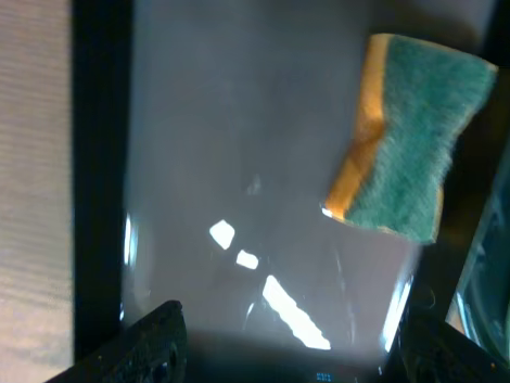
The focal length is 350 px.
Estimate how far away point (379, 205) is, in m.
0.170
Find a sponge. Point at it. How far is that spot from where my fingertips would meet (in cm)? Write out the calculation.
Where the fingertips would meet: pixel (290, 321), depth ≈ 9.5 cm
Sponge: pixel (426, 81), depth ≈ 15.4 cm
Forward = object depth − fingertip depth = 15.4 − 9.5 = 5.9 cm
Right of the fingertips ≈ 5.9 cm
Down from the fingertips ≈ -8.4 cm
Straight-line distance = √(forward² + right² + down²) = √(5.9² + 5.9² + (-8.4)²) = 11.8 cm
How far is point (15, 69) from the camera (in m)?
0.180
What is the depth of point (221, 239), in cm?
20.6
